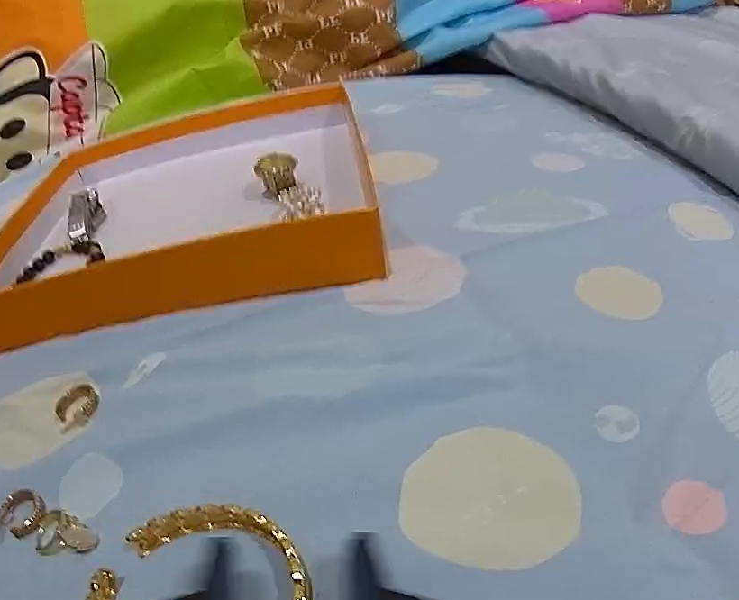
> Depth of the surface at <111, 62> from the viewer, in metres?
0.453 m from the camera.
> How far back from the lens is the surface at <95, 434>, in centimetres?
Approximately 17.0 cm.
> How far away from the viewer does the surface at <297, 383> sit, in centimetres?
About 17.7 cm.
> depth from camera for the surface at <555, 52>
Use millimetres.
Depth: 396 mm.
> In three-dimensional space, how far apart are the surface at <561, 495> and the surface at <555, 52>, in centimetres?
Just about 37.5 cm.
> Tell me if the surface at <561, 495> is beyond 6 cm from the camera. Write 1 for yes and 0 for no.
1
